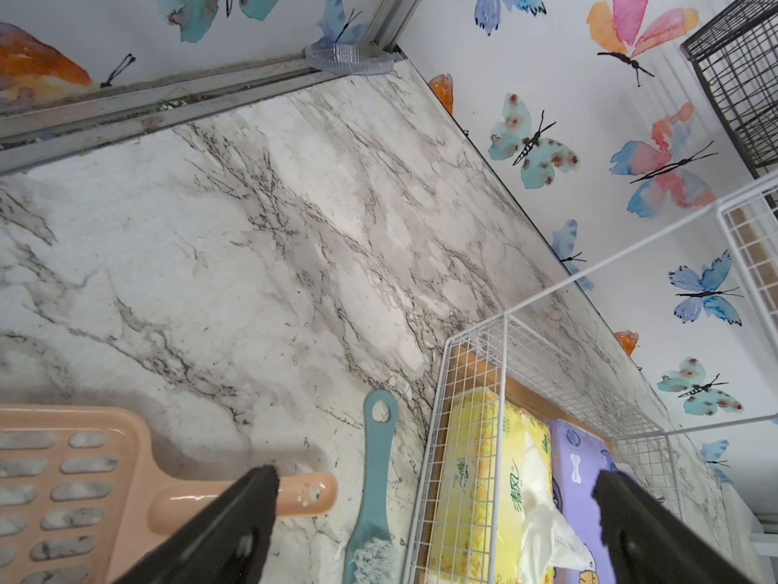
If the peach scoop seen at 53,487 were pushed farther away from the gripper in the camera view, which side of the gripper would it end up on, left or right? left
If someone denied that the peach scoop seen at 53,487 is nearer the camera than the teal brush seen at 375,482, would they be right or wrong? wrong
If the peach scoop seen at 53,487 were pushed sideways until it fit snugly against the teal brush seen at 375,482, which way would it travel in the photo, left or right? right
